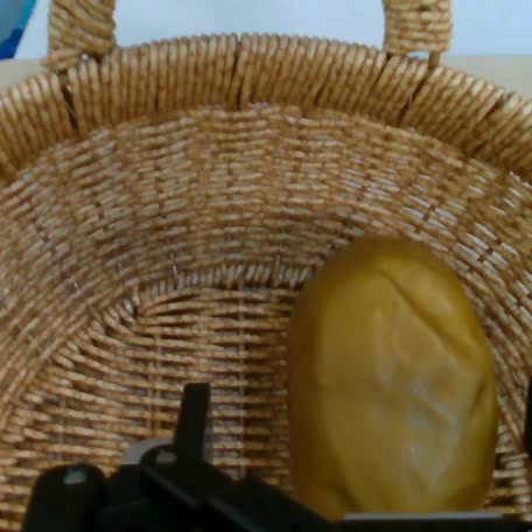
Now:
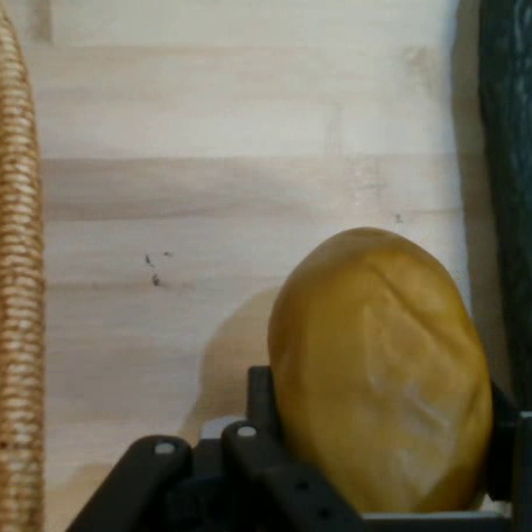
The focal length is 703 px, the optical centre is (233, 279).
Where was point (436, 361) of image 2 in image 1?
moved
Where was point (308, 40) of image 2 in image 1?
out of view
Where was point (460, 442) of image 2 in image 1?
moved
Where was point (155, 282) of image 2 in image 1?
out of view
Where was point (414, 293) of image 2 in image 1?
moved
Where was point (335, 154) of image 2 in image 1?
out of view
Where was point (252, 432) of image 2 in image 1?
on the gripper
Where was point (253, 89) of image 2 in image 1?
out of view
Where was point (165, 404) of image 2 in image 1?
out of view
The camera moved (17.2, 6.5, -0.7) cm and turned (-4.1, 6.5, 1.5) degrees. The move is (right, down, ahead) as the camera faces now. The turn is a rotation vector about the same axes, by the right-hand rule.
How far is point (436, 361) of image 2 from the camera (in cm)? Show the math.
Same point in image 1: it moved, so can't triangulate
Estimated depth ≈ 14.6 cm
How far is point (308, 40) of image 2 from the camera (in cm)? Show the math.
Same point in image 1: out of view, so can't triangulate
Estimated depth ≈ 28.7 cm
